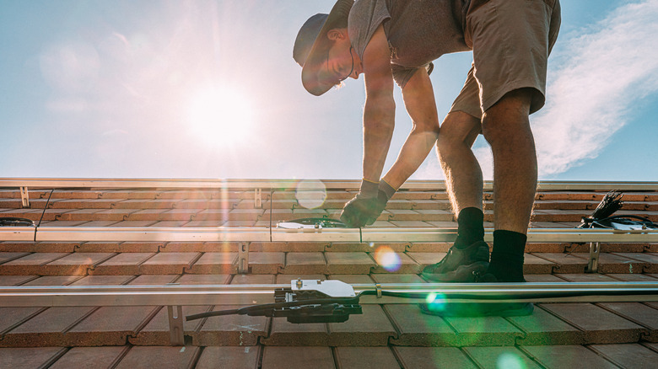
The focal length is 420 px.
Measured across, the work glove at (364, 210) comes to 0.3 ft.
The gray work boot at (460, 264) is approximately 0.4 ft in width.
